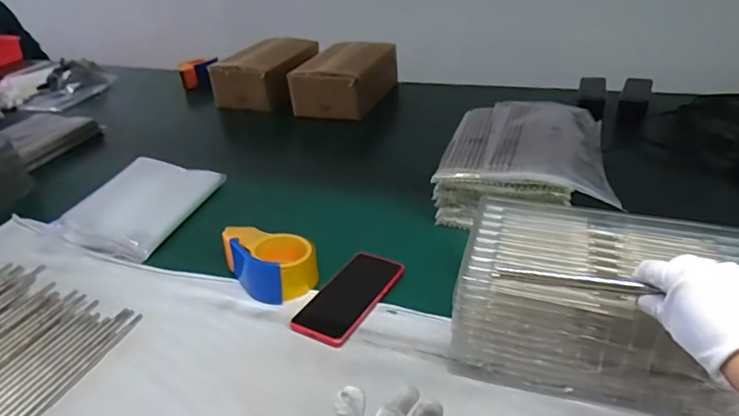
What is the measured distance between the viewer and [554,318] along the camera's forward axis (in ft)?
1.596

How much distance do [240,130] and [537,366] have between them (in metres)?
0.949

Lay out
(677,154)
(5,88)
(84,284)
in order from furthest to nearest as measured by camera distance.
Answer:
(5,88), (677,154), (84,284)

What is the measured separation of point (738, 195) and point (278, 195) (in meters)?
0.884

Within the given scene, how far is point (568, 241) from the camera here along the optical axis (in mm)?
567

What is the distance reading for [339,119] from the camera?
113.3 centimetres

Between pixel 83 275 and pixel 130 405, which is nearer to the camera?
pixel 130 405

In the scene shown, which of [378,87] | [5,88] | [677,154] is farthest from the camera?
[5,88]

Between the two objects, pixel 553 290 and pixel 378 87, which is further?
pixel 378 87

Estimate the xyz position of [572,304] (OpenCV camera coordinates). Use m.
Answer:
(0.189, 0.089, 0.486)

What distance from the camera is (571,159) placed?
72.2cm

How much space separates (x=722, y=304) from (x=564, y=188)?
345 mm

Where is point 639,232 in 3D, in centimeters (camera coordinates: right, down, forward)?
(28.9, 2.6, 56.0)

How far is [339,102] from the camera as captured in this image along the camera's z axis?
1.102 meters

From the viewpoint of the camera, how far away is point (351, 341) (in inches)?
23.88

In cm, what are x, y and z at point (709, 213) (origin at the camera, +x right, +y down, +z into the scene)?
(49.9, 0.8, 76.3)

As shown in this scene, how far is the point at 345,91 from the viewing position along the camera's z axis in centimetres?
108.6

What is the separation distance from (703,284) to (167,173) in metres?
0.805

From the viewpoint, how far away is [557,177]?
68.2 centimetres

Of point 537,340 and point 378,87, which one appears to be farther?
point 378,87

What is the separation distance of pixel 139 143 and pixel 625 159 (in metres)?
1.152

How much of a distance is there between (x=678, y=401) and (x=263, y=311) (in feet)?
1.508

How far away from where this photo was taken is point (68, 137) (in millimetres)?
1115
